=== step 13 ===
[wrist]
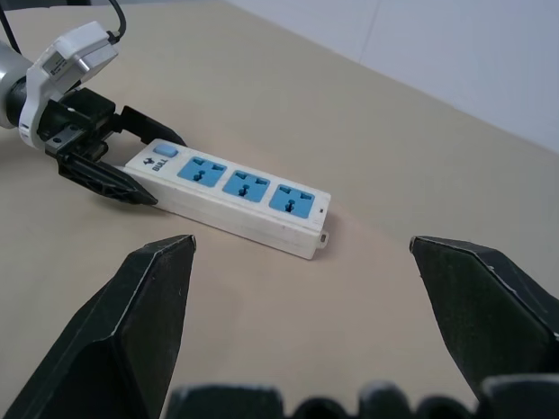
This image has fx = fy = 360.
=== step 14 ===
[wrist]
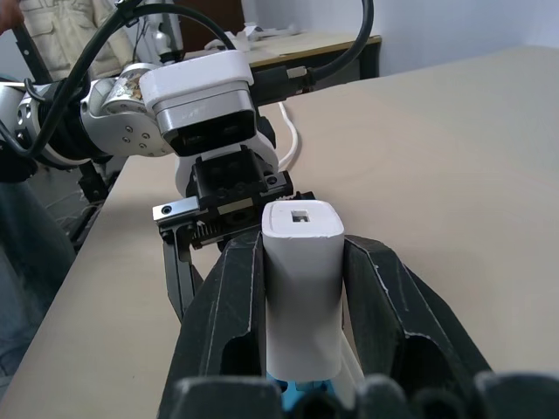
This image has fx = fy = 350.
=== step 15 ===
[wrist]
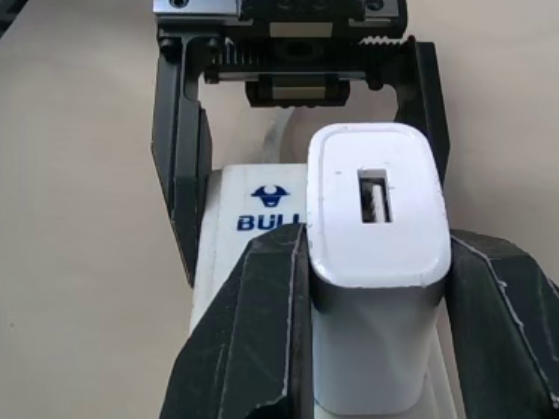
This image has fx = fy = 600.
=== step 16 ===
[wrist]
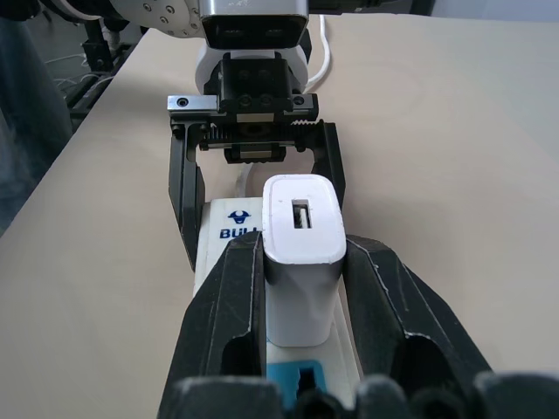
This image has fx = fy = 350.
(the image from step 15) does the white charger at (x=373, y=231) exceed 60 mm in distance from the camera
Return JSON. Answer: {"estimate": true}
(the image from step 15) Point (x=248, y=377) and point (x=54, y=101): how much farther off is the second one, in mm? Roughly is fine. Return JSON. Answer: {"estimate_mm": 184}
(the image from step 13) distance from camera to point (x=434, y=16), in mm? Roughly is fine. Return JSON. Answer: {"estimate_mm": 579}
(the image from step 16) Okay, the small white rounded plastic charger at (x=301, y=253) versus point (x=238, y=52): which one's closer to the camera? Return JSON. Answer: {"estimate": "small white rounded plastic charger at (x=301, y=253)"}
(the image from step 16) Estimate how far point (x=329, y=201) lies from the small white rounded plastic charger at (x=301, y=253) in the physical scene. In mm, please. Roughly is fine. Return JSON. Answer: {"estimate_mm": 21}
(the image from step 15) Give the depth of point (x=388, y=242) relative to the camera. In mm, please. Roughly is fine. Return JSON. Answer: {"estimate_mm": 91}
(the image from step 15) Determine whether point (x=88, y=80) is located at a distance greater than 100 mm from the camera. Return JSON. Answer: {"estimate": true}
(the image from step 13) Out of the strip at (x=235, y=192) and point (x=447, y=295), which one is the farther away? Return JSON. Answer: {"estimate": "strip at (x=235, y=192)"}
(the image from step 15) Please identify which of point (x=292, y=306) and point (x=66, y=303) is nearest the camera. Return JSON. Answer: {"estimate": "point (x=292, y=306)"}
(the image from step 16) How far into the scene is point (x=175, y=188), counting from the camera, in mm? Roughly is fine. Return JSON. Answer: {"estimate_mm": 159}
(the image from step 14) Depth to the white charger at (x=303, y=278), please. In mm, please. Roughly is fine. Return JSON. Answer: {"estimate_mm": 88}
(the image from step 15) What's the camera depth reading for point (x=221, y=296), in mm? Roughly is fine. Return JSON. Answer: {"estimate_mm": 75}
